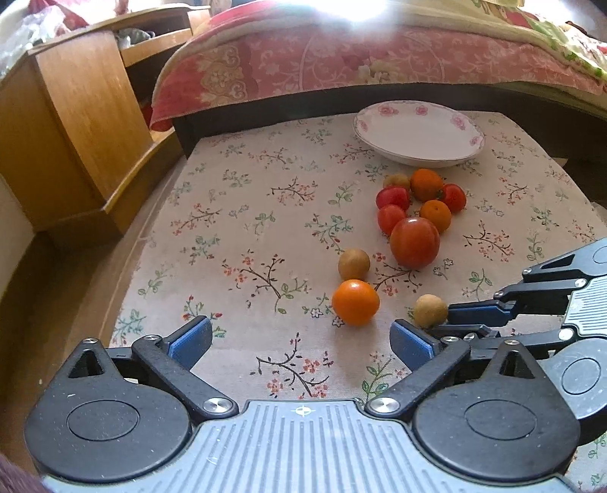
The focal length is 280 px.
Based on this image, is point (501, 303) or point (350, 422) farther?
point (501, 303)

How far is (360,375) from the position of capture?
180mm

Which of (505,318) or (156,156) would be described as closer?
(505,318)

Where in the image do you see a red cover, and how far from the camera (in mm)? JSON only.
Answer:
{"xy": [342, 57], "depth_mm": 371}

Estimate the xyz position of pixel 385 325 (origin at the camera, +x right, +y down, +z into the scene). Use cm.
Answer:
(6.1, 5.2, 20.1)

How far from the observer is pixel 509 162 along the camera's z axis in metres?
0.30

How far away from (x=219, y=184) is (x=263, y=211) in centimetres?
9.1

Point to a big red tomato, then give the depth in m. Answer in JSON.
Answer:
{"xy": [414, 243], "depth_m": 0.209}

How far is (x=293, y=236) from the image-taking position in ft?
0.89

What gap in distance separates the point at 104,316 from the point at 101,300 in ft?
0.20

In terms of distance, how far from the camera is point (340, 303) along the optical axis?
194 mm

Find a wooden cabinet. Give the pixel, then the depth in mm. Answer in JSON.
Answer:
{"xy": [76, 121], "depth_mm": 488}

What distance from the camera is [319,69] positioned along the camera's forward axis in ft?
1.27

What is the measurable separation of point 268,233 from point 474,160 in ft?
0.94

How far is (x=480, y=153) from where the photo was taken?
0.32 metres

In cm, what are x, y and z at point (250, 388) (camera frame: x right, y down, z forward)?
(-3.7, 9.3, 18.2)

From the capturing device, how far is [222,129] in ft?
1.46

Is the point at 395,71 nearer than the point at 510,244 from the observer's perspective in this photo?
No

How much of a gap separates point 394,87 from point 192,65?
34.3 cm

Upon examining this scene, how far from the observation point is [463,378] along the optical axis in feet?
0.25

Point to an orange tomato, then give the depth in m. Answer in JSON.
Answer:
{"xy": [356, 302], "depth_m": 0.190}
